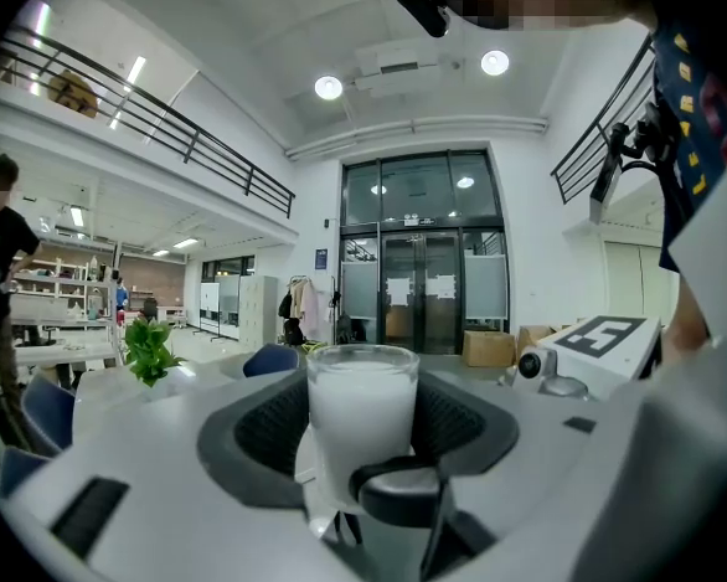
From this vantage point, how far off is the surface at column 357, row 320? Depth: 3.97 m.
What depth would a depth sensor at the camera report for the surface at column 347, row 147? About 3.68 m from the camera.
Is the surface at column 243, row 262 farther from the camera than the surface at column 423, row 232, or is it the other way around? It's the surface at column 243, row 262.
The surface at column 470, row 128 is how far from the camera? That's 2.96 m.
Distance of the surface at column 263, row 277 from the lens? 3.90 m or so.
distance camera the surface at column 366, row 212 The camera is 4.04 m from the surface at column 366, row 212.
